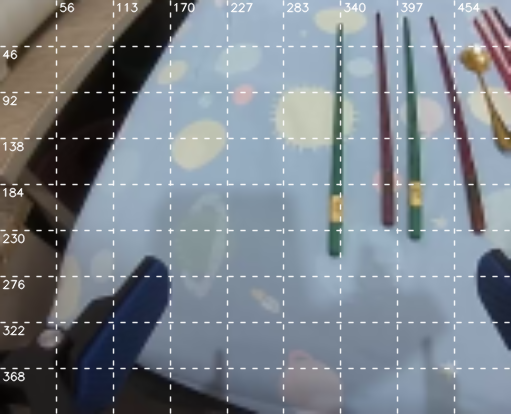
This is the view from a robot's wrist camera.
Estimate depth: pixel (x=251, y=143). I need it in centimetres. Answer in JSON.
{"value_cm": 27.9}
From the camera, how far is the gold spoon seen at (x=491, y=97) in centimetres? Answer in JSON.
{"value_cm": 24.8}
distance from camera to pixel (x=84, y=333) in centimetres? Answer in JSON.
{"value_cm": 8.1}
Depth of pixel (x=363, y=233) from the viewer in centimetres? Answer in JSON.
{"value_cm": 22.2}
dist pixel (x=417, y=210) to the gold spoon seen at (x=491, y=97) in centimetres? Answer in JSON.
{"value_cm": 12.8}
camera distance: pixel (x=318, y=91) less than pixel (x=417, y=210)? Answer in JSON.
{"value": false}
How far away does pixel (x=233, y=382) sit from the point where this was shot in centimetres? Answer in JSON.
{"value_cm": 19.4}
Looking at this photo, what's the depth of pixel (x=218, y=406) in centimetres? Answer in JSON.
{"value_cm": 20.6}
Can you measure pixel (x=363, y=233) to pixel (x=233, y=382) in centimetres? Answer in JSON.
{"value_cm": 11.7}
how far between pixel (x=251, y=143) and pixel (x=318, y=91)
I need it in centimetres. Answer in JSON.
{"value_cm": 7.2}
